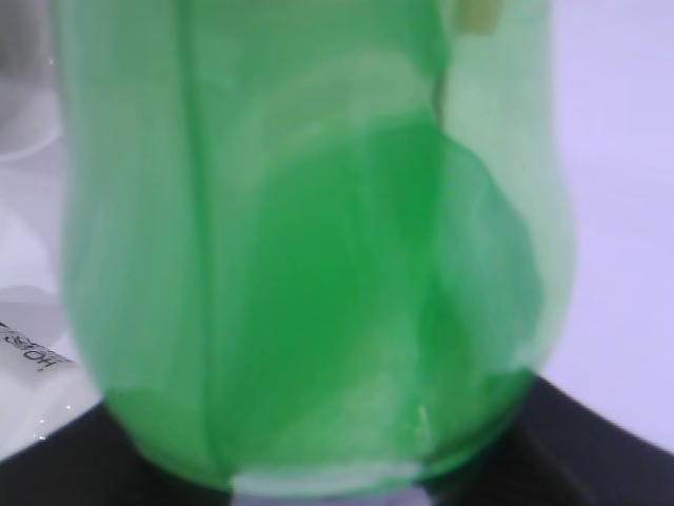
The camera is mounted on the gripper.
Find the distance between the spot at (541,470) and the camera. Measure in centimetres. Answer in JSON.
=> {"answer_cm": 6.0}
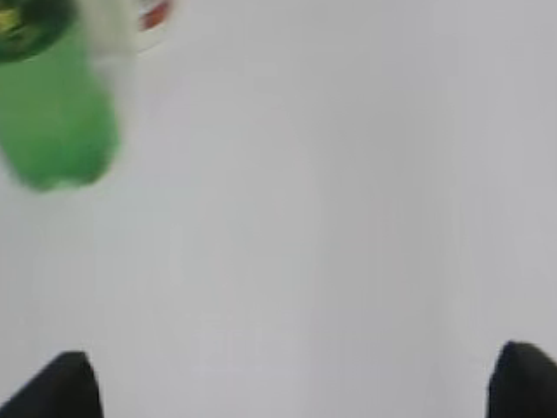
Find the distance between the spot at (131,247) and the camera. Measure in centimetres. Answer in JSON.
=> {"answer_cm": 39.7}
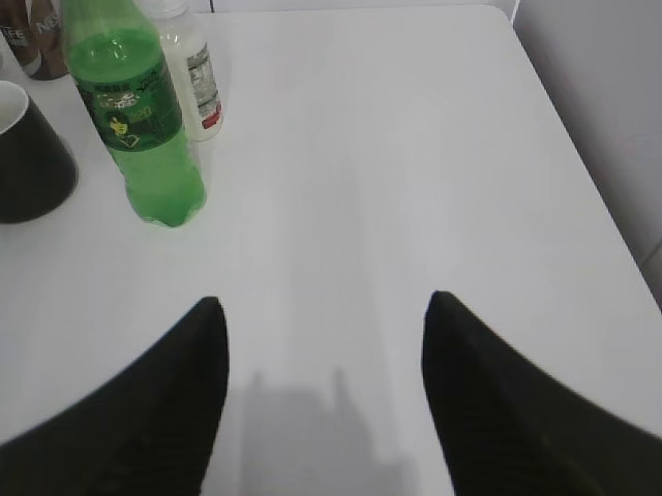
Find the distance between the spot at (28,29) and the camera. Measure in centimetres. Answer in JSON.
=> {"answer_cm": 49.1}
